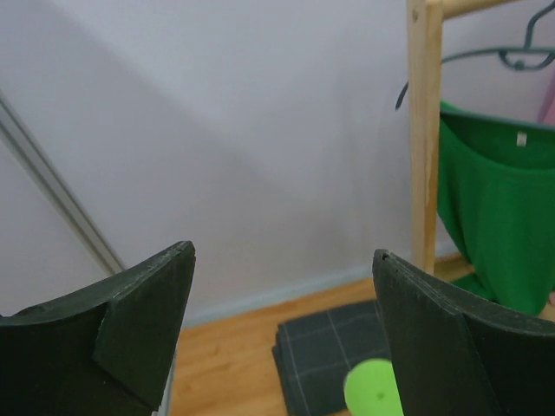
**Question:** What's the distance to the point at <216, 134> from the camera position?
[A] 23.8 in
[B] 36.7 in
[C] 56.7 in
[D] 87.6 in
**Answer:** [A]

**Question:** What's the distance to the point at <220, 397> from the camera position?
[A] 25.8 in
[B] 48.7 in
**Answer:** [A]

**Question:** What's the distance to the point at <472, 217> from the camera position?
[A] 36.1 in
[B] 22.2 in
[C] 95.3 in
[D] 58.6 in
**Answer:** [B]

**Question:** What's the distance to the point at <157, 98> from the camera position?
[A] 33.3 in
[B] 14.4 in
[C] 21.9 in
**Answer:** [C]

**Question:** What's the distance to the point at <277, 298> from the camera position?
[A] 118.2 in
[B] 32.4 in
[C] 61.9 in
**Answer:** [B]

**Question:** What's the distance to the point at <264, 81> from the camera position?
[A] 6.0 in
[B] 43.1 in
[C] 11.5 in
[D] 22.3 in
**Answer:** [D]

